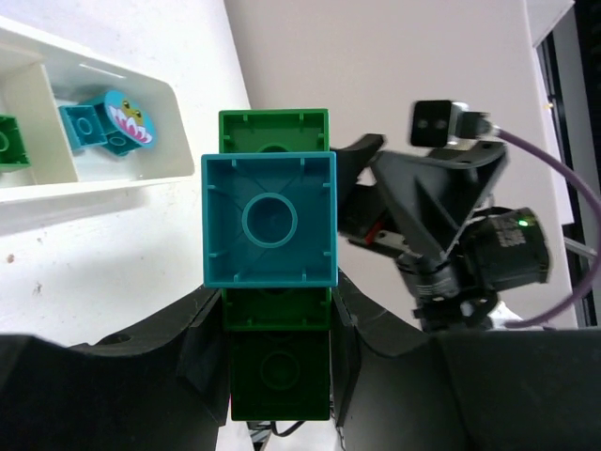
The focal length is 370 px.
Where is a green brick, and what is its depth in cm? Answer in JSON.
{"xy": [247, 131], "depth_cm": 11.2}
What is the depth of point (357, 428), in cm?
7.6
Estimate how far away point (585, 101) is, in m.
3.214
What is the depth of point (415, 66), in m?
0.708
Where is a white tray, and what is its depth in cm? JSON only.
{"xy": [49, 72], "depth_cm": 25.4}
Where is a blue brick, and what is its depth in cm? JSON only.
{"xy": [268, 202], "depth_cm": 9.7}
